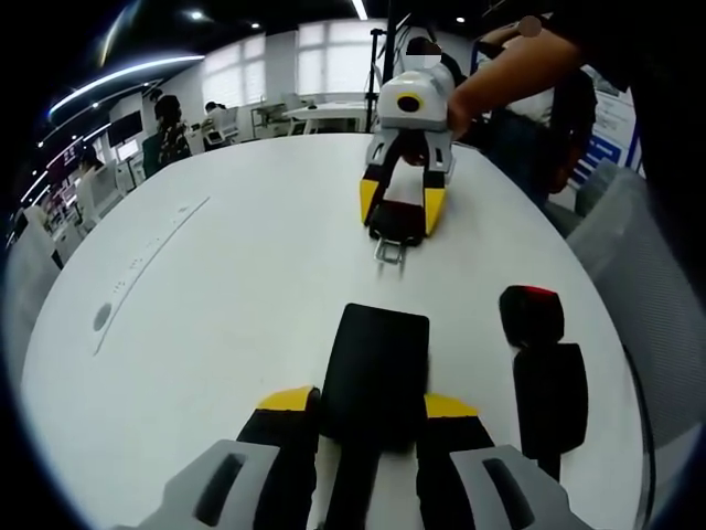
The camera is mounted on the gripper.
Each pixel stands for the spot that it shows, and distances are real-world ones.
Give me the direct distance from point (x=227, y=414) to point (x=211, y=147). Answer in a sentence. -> The segment joining point (x=227, y=414) and point (x=211, y=147) has a length of 428.5 cm.
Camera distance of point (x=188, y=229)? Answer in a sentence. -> Along the camera's viewing axis, point (x=188, y=229) is 24.9 cm out.
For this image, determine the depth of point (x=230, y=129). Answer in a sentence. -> The distance from the camera to point (x=230, y=129) is 279.5 cm.
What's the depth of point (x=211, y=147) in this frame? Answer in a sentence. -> Point (x=211, y=147) sits 274.1 cm from the camera.
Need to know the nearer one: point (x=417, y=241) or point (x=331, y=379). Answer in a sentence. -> In the depth comparison of point (x=417, y=241) and point (x=331, y=379), the closer one is point (x=331, y=379).
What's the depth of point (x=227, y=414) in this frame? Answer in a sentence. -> Judging by eye, point (x=227, y=414) is 11.1 cm from the camera.
